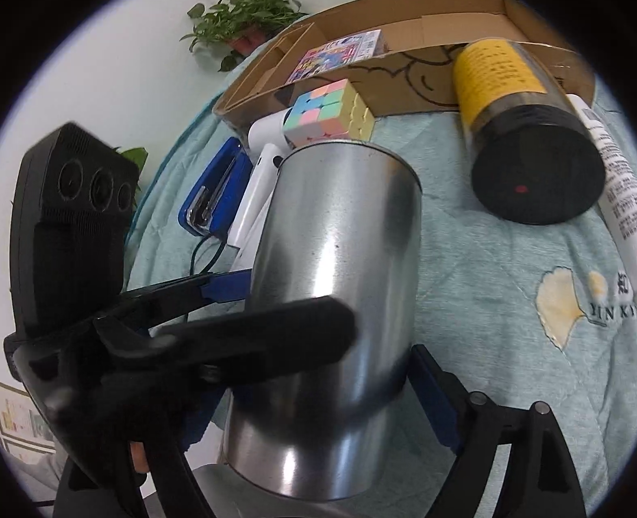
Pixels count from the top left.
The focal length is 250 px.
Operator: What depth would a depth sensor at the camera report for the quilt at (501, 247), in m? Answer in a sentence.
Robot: In this image, the depth of the quilt at (501, 247) is roughly 0.119 metres.
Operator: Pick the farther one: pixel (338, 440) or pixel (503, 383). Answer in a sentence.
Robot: Of pixel (338, 440) and pixel (503, 383), the one sitting further away is pixel (503, 383).
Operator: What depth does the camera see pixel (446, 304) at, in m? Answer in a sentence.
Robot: The camera is separated from pixel (446, 304) by 0.125 metres.
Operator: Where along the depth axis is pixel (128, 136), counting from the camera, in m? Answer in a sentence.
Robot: The depth at pixel (128, 136) is 0.563 metres.
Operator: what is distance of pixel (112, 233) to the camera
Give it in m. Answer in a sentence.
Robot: The range from the camera to pixel (112, 233) is 0.102 metres.
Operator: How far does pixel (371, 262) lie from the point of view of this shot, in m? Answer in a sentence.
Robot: From the viewpoint of this photo, pixel (371, 262) is 0.085 metres away.
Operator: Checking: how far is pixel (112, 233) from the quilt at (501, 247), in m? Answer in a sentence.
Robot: The estimated distance from the quilt at (501, 247) to pixel (112, 233) is 0.221 metres.
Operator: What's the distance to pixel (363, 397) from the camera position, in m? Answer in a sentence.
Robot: From where the picture was taken, pixel (363, 397) is about 0.075 metres away.
